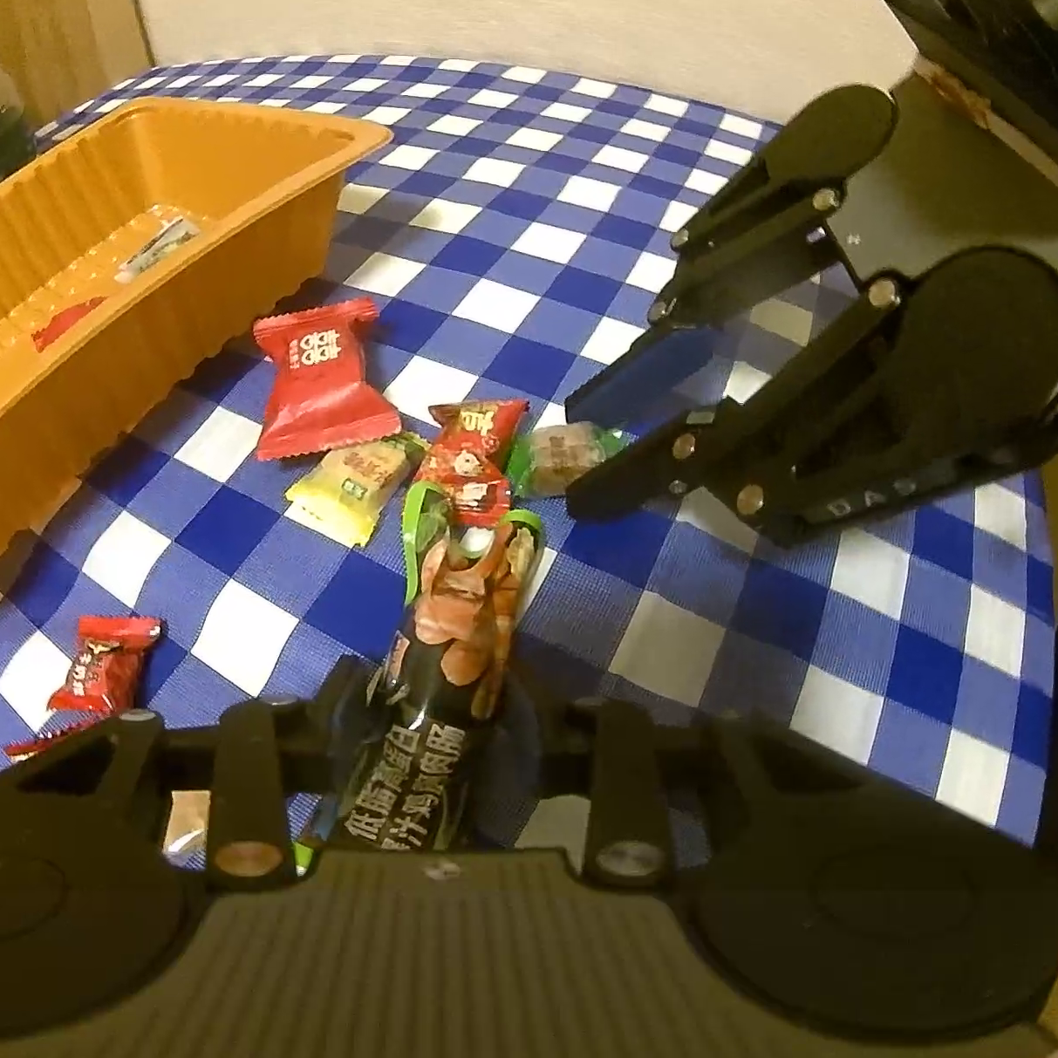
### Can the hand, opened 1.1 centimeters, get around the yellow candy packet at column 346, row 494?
No.

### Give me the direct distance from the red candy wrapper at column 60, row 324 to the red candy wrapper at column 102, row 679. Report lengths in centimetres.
16.7

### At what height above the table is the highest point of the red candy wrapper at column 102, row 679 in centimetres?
1.5

